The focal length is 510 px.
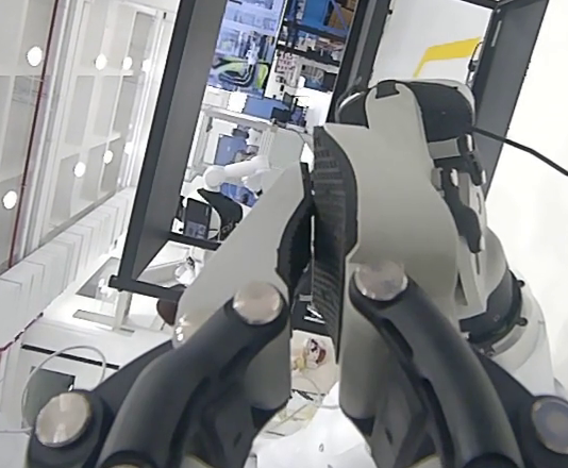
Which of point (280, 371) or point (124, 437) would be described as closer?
point (124, 437)

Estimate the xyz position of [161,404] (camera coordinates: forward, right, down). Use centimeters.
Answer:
(7.5, -1.6, 2.2)

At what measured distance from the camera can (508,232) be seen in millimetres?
548

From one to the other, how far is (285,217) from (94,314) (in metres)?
5.317

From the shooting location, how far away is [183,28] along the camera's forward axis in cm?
83.0

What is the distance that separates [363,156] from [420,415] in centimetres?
5.1

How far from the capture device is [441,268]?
10.0cm

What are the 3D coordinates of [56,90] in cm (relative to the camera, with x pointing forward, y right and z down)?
(423.3, -189.4, -115.2)

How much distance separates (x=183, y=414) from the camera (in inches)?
2.96

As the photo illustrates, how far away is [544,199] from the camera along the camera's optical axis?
19.23 inches

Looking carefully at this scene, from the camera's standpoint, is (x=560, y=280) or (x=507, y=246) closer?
(x=560, y=280)

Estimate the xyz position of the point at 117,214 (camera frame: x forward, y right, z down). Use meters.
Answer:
(5.582, -1.751, -0.201)

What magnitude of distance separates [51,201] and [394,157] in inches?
202.36

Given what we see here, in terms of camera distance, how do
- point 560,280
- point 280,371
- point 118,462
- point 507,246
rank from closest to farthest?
point 118,462 → point 280,371 → point 560,280 → point 507,246

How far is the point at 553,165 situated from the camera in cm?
46.7

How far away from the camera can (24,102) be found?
426.3cm

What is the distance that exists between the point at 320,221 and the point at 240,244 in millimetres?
20

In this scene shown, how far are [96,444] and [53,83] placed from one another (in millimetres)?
4693

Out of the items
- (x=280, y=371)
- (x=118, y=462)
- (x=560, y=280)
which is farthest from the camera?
(x=560, y=280)

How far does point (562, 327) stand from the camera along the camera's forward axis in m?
0.435

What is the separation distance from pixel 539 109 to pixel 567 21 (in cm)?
9.6

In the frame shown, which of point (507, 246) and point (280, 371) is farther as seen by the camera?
point (507, 246)

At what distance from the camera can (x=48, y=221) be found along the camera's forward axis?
4.951m
